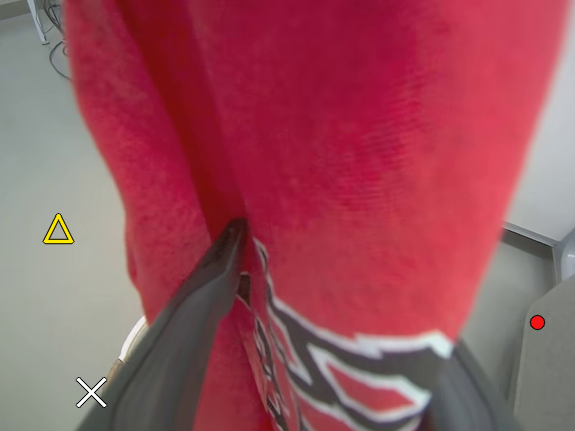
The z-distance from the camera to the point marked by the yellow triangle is 71 cm.
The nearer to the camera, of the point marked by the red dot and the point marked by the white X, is the point marked by the red dot.
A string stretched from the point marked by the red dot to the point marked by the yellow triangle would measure 96 cm.
